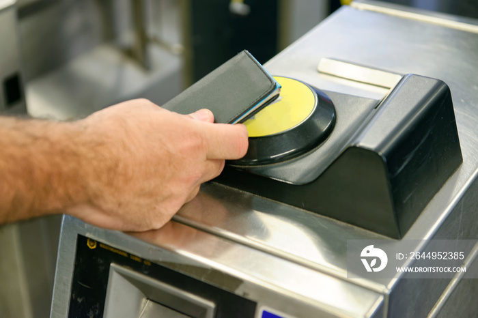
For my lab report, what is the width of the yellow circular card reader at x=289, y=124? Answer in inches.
3.3in.

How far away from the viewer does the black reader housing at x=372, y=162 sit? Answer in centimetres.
54.4cm.

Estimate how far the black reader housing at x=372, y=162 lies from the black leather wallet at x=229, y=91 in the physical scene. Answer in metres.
0.123m.

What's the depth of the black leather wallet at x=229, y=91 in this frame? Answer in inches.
23.7in.

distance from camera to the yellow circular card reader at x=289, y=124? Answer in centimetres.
60.9cm.

